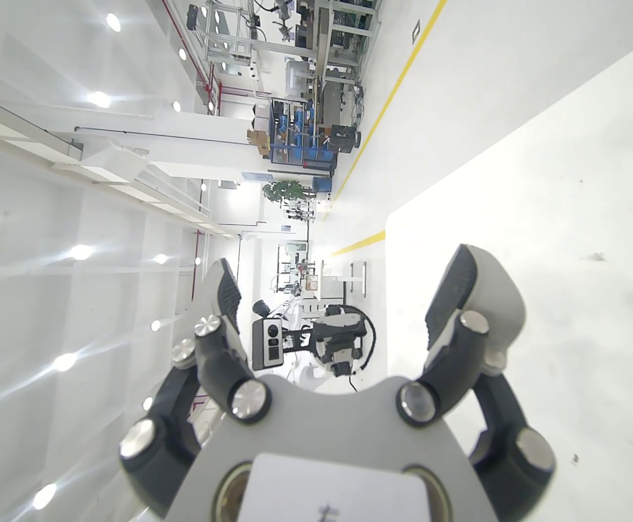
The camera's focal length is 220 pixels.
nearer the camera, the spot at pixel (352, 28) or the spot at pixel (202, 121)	The spot at pixel (352, 28)
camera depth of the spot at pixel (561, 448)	0.2 m
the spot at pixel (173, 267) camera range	5.9 m
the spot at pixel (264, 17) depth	3.3 m
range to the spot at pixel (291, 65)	3.5 m
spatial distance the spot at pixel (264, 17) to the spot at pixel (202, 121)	2.2 m
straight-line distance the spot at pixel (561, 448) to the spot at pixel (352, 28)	3.8 m
